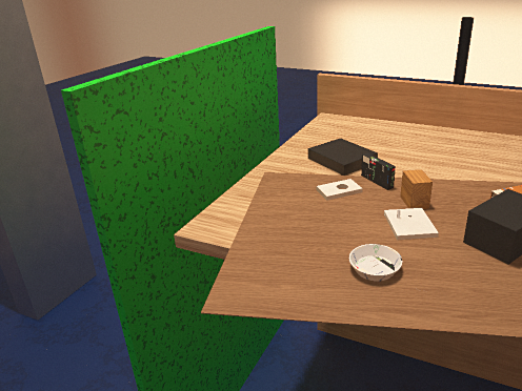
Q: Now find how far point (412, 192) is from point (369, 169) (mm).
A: 137 millimeters
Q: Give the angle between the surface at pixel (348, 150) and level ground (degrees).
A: 0°
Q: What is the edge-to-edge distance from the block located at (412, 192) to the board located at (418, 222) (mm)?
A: 7 millimeters
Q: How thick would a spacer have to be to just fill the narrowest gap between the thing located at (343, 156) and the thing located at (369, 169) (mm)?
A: 23 millimeters
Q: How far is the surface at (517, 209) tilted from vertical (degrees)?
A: 90°
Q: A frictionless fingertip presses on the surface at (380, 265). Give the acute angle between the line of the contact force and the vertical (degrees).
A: 0°
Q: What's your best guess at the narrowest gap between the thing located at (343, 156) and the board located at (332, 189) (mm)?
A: 33 millimeters
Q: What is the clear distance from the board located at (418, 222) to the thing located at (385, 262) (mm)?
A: 50 millimeters
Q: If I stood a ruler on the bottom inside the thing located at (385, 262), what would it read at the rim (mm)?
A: 15 millimeters
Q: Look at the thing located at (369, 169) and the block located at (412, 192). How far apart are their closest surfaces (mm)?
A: 33 millimeters
